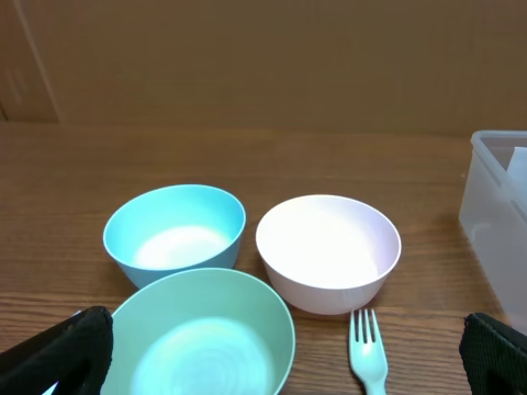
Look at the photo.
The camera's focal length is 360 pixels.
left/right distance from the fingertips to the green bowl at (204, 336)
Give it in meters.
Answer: 0.062 m left
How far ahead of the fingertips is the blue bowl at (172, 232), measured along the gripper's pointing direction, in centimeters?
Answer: 23.7 cm
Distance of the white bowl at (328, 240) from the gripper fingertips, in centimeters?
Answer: 25.2 cm
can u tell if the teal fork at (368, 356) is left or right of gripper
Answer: right
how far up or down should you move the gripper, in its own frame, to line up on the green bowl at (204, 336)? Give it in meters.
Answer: 0.134 m down
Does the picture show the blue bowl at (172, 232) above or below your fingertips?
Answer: above
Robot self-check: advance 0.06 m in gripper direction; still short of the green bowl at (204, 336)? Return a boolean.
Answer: true
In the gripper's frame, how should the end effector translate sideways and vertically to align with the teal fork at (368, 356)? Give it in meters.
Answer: 0.055 m right / 0.134 m down
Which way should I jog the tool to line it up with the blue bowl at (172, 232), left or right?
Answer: left
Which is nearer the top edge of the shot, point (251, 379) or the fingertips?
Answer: the fingertips
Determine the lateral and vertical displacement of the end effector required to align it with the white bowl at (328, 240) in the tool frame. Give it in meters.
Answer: 0.037 m right / 0.116 m down
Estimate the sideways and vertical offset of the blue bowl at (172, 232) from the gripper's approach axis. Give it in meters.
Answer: 0.118 m left / 0.116 m down
